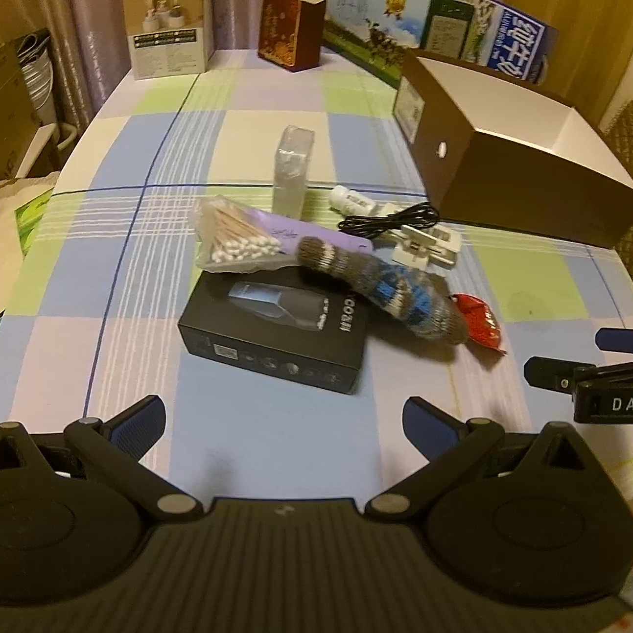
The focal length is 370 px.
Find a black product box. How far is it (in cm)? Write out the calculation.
Pixel: (277, 332)
Edge pixels: (189, 298), (366, 342)
Apparent size = √((366 - 189)² + (342 - 298)²) = 182 px
Actual size ≈ 12.5 cm
Depth = focal length · actual size / apparent size = 370 · 12.5 / 182 = 25.4 cm
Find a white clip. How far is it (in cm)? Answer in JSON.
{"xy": [431, 242], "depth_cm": 31.2}
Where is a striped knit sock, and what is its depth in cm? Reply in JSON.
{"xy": [383, 289], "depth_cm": 24.0}
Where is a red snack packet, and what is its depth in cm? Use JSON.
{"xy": [482, 320], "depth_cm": 27.0}
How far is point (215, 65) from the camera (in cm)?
55.8
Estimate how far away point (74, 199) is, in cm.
36.5
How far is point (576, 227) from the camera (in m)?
0.361
